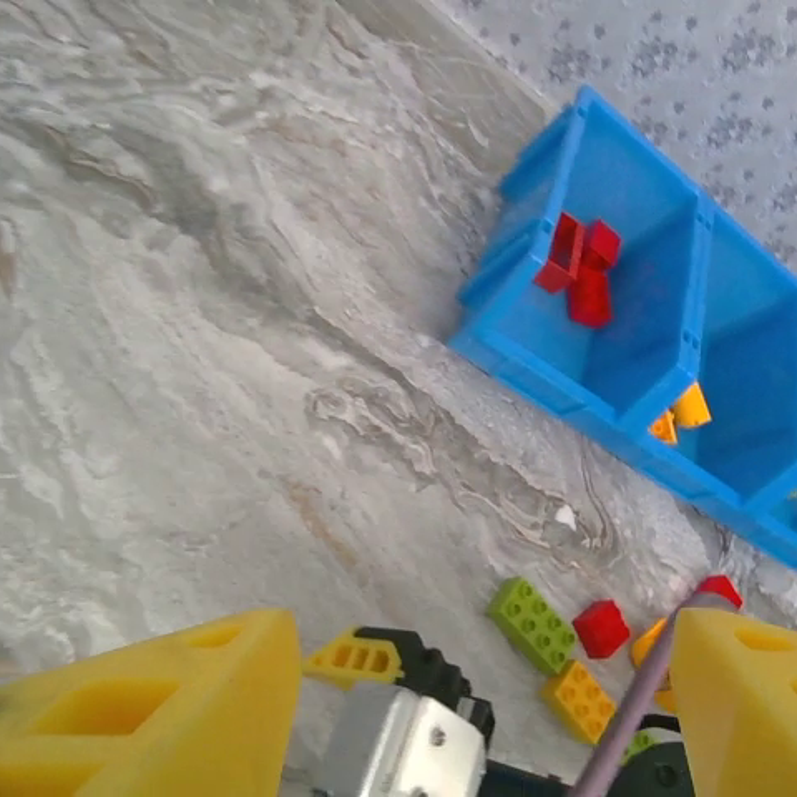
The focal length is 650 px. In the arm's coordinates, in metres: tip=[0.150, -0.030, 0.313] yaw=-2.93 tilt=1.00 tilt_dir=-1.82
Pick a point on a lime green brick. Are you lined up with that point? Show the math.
Lime green brick: pixel (522, 613)
Going straight down, the gripper lands at: (143, 668)
Gap right in the image ≈ 0.228 m
Gap up in the image ≈ 0.038 m
Image right, in the arm's axes = (cos(yaw), sin(yaw)) = (cos(-2.93), sin(-2.93)) = (-0.978, -0.210)
Image up, in the arm's axes = (-sin(yaw), cos(yaw)) = (0.210, -0.978)
Move = gap right × image right + gap up × image up = 0.228 × (-0.978, -0.210) + 0.038 × (0.210, -0.978) = (-0.215, -0.085) m
New position = tip + move = (0.150, -0.030) + (-0.215, -0.085) = (-0.065, -0.115) m
Length of the move = √((-0.215)² + (-0.085)²) = 0.231 m
Lined up (within 0.02 m)? 0.231 ≥ 0.02, so no
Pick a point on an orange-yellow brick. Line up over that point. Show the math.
Orange-yellow brick: pixel (580, 704)
Going straight down, the gripper lands at: (143, 668)
Gap right in the image ≈ 0.276 m
Gap up in the image ≈ -0.020 m
Image right, in the arm's axes = (cos(yaw), sin(yaw)) = (cos(-2.93), sin(-2.93)) = (-0.978, -0.210)
Image up, in the arm's axes = (-sin(yaw), cos(yaw)) = (0.210, -0.978)
Move = gap right × image right + gap up × image up = 0.276 × (-0.978, -0.210) + (-0.020) × (0.210, -0.978) = (-0.274, -0.038) m
New position = tip + move = (0.150, -0.030) + (-0.274, -0.038) = (-0.124, -0.068) m
Length of the move = √((-0.274)² + (-0.038)²) = 0.277 m
Lined up before the move (within 0.02 m)? 0.277 ≥ 0.02, so no
